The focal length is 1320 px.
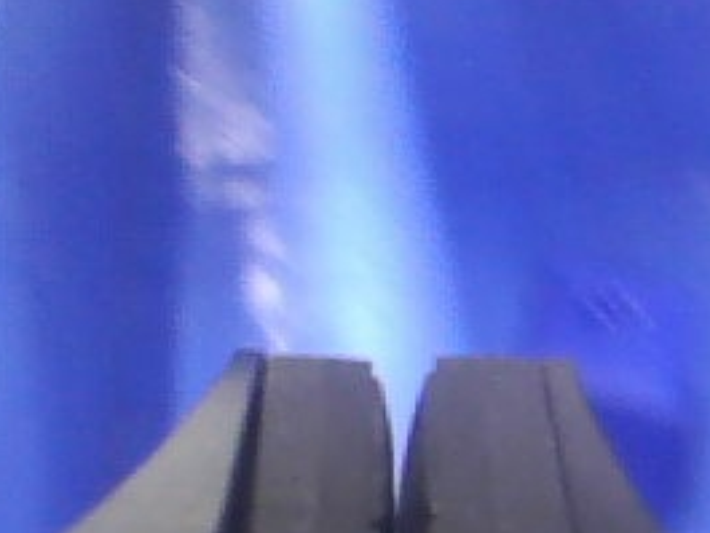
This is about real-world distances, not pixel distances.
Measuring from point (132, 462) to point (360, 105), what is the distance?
0.647 feet

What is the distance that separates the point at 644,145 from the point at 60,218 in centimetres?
25.5

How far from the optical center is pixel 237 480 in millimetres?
100

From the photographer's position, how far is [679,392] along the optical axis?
1.157ft

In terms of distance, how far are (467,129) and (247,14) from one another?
0.128 meters

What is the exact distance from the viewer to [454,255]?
0.490 metres

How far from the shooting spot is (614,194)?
1.679 feet

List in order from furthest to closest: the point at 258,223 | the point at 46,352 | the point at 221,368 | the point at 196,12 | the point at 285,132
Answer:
the point at 196,12, the point at 285,132, the point at 258,223, the point at 221,368, the point at 46,352

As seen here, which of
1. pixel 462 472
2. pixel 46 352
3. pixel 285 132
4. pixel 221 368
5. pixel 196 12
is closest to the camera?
pixel 462 472

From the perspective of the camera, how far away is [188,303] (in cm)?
47.5

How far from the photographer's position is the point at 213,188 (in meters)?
0.520

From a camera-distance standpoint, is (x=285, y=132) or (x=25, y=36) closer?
(x=25, y=36)

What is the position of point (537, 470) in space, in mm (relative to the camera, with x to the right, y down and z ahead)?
(14, 15, 102)

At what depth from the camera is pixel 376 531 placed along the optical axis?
0.100m

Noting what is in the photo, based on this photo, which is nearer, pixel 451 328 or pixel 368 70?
pixel 451 328

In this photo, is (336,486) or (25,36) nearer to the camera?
(336,486)

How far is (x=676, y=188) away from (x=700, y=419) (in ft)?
0.368

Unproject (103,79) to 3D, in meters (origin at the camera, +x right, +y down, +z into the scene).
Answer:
(-0.089, -0.066, 0.466)

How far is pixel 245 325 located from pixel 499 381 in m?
0.355

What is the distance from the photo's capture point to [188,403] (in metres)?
0.442

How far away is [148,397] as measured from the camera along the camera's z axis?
442 mm

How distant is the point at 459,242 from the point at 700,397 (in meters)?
0.106

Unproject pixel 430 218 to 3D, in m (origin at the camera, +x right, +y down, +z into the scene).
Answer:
(0.029, -0.018, 0.504)
